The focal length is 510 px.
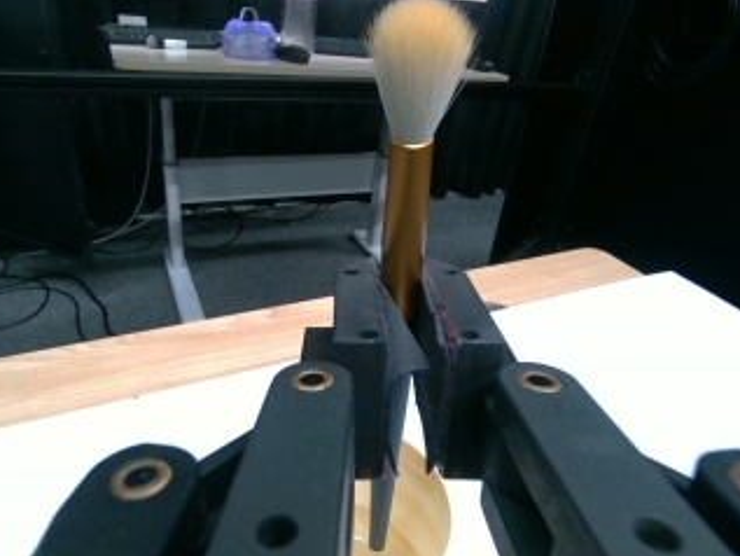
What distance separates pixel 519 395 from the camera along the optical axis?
6.9 cm

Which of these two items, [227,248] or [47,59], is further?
[227,248]

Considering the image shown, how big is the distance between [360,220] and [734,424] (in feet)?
6.386

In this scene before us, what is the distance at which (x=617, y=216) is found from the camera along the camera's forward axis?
1.382m

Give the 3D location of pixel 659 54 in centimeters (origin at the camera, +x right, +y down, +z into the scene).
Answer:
(70.0, -54.1, 125.4)

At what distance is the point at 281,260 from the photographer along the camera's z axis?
1903mm

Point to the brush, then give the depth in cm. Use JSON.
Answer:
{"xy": [407, 209], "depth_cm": 9.4}

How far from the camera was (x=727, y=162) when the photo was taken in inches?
42.73

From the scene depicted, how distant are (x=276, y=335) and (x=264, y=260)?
147.3cm

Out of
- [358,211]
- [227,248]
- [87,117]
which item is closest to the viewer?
[87,117]

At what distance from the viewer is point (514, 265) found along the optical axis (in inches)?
24.38

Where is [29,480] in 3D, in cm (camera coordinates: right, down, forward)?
(-19.9, 11.8, 28.4)

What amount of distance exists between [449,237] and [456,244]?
67 millimetres

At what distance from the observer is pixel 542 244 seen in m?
1.564

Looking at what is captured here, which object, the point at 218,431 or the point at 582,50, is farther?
the point at 582,50

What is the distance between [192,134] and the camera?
152.3 cm

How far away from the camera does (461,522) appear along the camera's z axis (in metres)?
0.301

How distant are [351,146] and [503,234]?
61.0 centimetres
